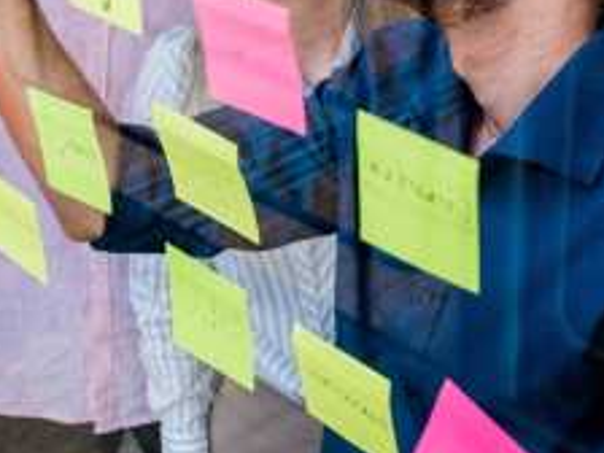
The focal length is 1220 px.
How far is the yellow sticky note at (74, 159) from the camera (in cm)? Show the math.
Edges: (29, 89), (110, 212)
Physical size ≈ 14.2 cm
Size in pixels = √((110 - 29)² + (212 - 89)²) = 147 px
Depth = focal length × physical size / size in pixels = 1220 × 14.2 / 147 = 117.9 cm
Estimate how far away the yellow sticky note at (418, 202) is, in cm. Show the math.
Edges: (359, 112), (478, 292)
Physical size ≈ 14.3 cm
Size in pixels = √((478 - 359)² + (292 - 112)²) = 216 px
Depth = focal length × physical size / size in pixels = 1220 × 14.3 / 216 = 80.8 cm
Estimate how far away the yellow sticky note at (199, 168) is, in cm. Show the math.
Edges: (155, 110), (257, 243)
Physical size ≈ 13.9 cm
Size in pixels = √((257 - 155)² + (243 - 110)²) = 168 px
Depth = focal length × physical size / size in pixels = 1220 × 13.9 / 168 = 100.9 cm
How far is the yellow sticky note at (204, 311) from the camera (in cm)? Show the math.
Edges: (169, 252), (251, 387)
Physical size ≈ 14.5 cm
Size in pixels = √((251 - 169)² + (387 - 252)²) = 158 px
Depth = focal length × physical size / size in pixels = 1220 × 14.5 / 158 = 112.0 cm
